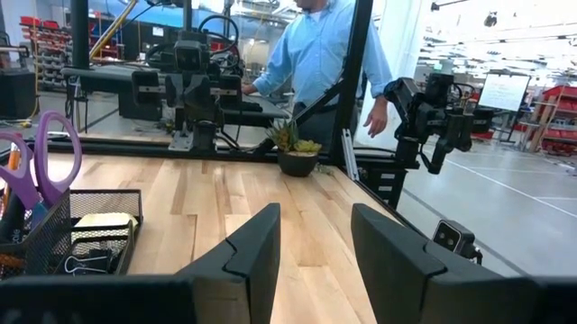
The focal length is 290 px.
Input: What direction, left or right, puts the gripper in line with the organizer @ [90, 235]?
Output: Left.
